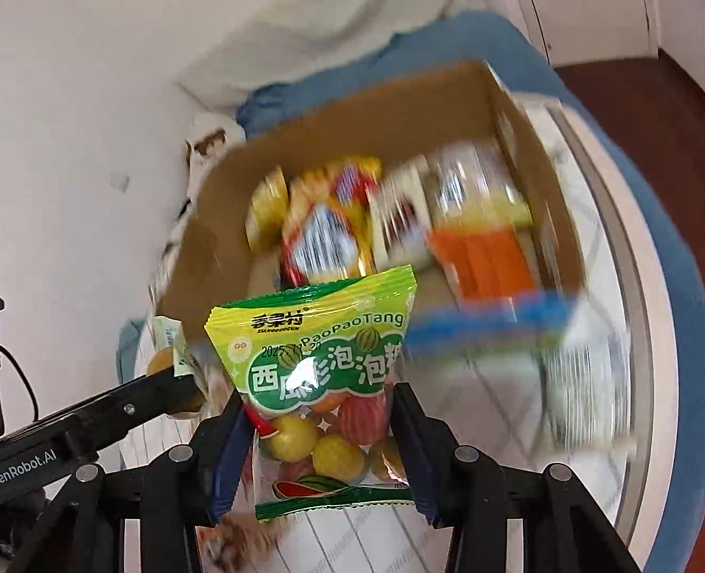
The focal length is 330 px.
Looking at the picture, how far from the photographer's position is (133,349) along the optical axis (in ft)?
3.07

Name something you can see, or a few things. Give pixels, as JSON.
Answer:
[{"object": "egg", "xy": [164, 364]}]

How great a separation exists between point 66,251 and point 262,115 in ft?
3.48

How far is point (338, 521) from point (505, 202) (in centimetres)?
33.0

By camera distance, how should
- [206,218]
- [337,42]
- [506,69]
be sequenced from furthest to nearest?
[337,42], [506,69], [206,218]

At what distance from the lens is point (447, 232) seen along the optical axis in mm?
274

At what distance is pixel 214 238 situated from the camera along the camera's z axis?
37.0 centimetres

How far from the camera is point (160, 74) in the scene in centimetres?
121.0

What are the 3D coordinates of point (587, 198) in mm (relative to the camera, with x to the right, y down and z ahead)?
(222, -84, 243)

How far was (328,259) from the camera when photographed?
329 mm

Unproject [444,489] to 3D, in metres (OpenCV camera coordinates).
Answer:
(0.023, 0.047, 0.064)

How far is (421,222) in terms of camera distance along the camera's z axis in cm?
28.7

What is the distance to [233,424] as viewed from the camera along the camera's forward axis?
8.5 centimetres

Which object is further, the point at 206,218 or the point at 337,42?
the point at 337,42

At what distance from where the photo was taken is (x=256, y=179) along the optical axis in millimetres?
414

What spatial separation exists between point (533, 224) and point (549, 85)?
0.85 meters

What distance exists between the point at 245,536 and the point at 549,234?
44.4 centimetres

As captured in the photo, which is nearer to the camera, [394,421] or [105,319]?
[394,421]
